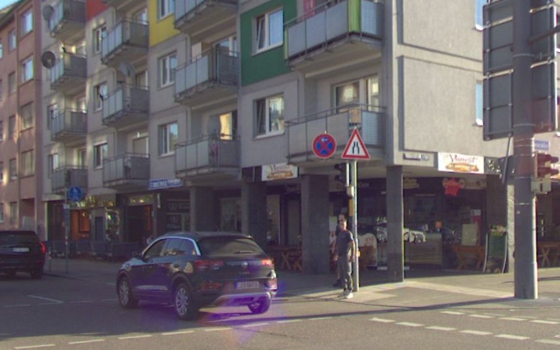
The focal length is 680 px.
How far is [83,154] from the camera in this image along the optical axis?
128 ft

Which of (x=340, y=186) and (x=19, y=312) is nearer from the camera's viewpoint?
(x=19, y=312)

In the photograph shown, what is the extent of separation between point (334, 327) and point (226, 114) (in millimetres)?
15669

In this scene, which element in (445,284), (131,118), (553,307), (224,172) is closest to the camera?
(553,307)

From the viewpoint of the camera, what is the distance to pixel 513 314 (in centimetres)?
1285

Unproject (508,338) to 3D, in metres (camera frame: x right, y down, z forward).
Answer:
(3.32, 2.31, 9.58)

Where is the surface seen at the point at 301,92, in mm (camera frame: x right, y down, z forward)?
(708, -2456, 21323)

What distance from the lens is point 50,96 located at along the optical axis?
136ft

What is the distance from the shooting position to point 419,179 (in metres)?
22.1

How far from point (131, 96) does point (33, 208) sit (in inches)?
767

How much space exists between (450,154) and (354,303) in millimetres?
5985

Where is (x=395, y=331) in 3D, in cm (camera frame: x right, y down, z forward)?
(184, 242, 1060)

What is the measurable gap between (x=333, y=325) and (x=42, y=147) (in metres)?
34.7

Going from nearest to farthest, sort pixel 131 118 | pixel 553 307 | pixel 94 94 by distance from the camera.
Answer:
pixel 553 307
pixel 131 118
pixel 94 94

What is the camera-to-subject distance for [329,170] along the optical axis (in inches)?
792

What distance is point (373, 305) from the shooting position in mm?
14861

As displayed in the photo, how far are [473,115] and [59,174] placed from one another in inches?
1068

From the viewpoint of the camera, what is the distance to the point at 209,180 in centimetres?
2509

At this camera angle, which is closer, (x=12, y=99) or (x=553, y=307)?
(x=553, y=307)

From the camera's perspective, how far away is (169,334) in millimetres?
10988

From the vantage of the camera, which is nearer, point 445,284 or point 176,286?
point 176,286

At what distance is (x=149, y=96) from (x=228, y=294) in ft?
65.9

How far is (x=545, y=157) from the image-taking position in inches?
557
